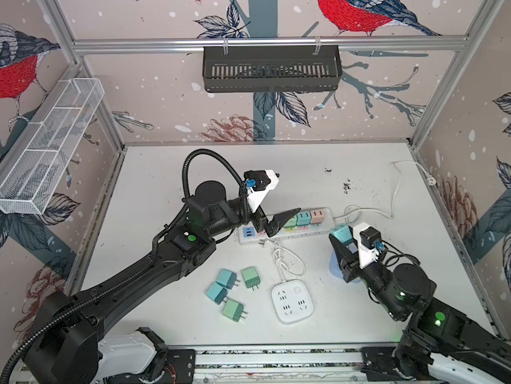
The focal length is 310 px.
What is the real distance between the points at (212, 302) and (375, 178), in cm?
69.4
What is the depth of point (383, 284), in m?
0.609
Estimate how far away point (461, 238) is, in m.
1.013
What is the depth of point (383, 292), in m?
0.604
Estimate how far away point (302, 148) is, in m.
1.258
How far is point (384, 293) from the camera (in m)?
0.603
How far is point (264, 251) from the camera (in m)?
0.936
